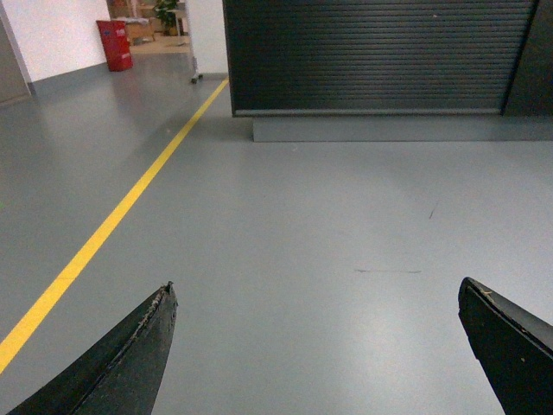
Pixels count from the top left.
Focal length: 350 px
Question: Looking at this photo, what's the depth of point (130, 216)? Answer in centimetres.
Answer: around 119.7 cm

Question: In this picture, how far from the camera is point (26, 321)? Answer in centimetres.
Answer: around 80.7 cm

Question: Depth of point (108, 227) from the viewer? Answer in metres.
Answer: around 1.136 m

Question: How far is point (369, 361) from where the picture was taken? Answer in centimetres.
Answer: around 71.4 cm

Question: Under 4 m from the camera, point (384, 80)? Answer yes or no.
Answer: yes

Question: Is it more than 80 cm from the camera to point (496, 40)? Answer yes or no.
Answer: yes

